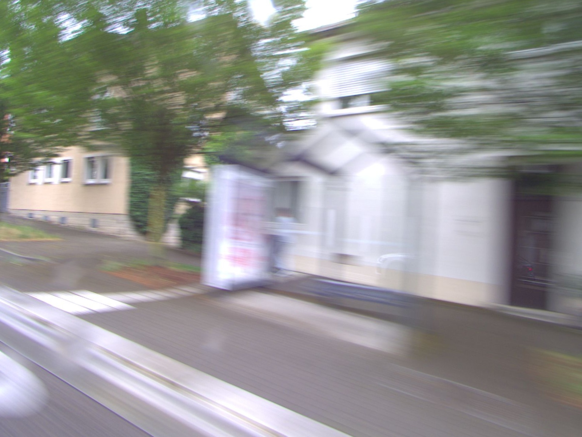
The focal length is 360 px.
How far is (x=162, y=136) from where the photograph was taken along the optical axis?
693 cm

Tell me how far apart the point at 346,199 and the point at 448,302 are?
3363mm

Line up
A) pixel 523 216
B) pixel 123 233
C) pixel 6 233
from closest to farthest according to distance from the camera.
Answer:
pixel 523 216 → pixel 6 233 → pixel 123 233

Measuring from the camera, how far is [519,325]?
6.64 m

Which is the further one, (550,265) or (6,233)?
(6,233)

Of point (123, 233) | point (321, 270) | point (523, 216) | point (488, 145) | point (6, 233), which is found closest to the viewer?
point (488, 145)

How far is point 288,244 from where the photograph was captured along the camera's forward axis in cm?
906

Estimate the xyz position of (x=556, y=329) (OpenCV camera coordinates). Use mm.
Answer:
(4750, 1908, 6475)

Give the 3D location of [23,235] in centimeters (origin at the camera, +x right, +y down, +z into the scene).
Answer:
(-852, 54, 1126)

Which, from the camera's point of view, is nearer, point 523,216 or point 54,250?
point 523,216

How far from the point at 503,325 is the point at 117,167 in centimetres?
1381

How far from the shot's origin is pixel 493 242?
7.64 meters

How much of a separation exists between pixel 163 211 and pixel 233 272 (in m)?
2.63

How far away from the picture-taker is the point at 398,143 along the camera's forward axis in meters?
4.22

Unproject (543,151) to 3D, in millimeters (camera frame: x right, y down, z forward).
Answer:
(2944, -747, 4273)

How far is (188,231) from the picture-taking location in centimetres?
1179

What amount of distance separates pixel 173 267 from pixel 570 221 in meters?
8.18

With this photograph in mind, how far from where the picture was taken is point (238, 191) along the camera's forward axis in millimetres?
6314

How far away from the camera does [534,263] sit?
8.93 m

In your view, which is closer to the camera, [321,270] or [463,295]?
[463,295]

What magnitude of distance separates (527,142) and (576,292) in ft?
16.3

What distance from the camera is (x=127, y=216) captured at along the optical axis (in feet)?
45.5

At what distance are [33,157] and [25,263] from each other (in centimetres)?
514
